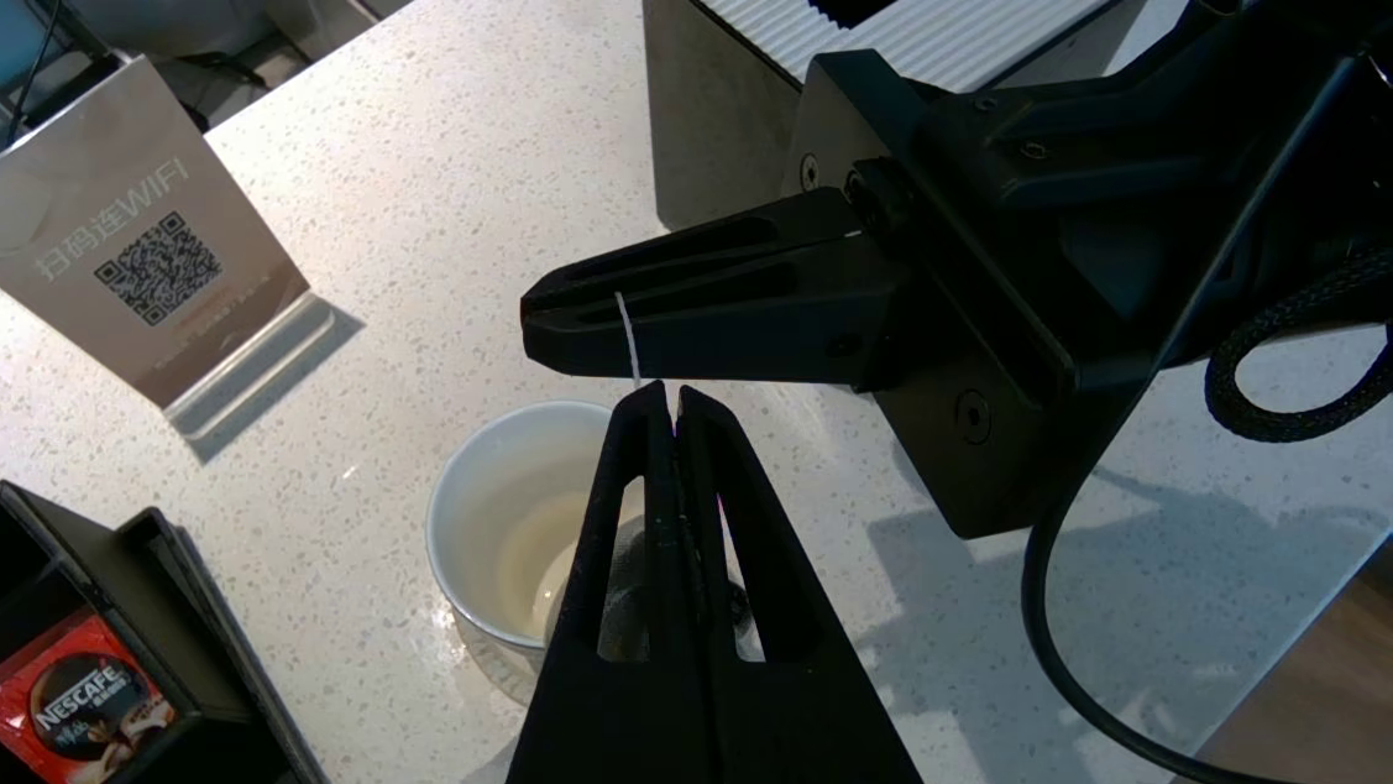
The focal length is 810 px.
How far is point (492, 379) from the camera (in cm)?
41.3
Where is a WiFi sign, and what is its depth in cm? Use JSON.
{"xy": [134, 273], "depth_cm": 34.9}
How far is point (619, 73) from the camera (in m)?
0.49
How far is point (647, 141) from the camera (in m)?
0.46
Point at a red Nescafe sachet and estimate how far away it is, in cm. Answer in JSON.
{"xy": [76, 711], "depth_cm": 31.3}
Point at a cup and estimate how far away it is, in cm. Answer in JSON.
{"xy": [502, 543], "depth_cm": 32.2}
